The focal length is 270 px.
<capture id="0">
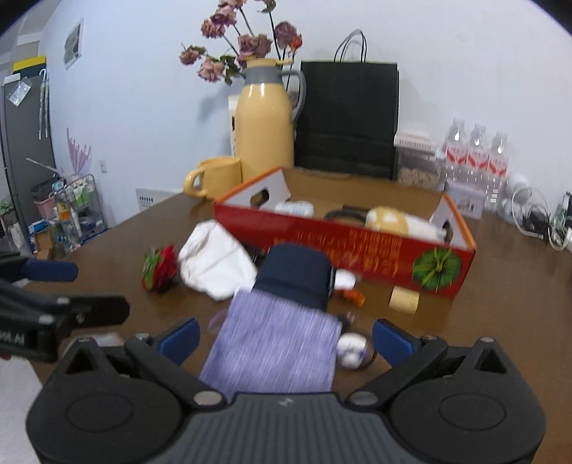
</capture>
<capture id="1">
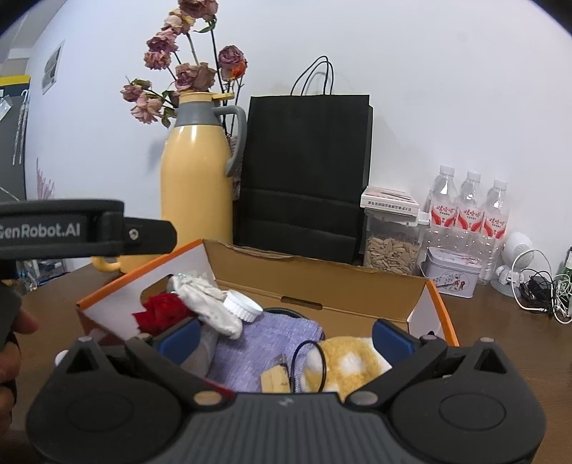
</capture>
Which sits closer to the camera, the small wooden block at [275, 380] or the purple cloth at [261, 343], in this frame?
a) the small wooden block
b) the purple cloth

a)

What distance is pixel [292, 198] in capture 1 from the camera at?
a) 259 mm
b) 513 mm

b)

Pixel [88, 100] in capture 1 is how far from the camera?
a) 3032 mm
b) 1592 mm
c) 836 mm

c)

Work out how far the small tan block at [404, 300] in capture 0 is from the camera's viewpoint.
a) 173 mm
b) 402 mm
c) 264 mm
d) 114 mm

c)

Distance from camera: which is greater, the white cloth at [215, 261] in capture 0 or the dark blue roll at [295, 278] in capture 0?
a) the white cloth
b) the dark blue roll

a)

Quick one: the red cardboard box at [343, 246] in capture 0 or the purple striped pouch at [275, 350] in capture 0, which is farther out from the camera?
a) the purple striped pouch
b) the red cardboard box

b)

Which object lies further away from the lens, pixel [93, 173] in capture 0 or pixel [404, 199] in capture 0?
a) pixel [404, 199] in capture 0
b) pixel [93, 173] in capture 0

b)

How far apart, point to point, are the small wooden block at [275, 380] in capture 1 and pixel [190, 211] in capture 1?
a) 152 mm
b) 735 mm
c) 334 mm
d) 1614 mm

c)

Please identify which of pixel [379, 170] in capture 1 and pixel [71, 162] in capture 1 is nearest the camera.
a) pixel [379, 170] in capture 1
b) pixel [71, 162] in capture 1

a)

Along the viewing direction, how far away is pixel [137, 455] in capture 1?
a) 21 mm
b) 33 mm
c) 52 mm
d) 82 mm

b)

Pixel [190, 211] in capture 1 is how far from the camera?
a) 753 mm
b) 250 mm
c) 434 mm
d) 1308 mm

c)

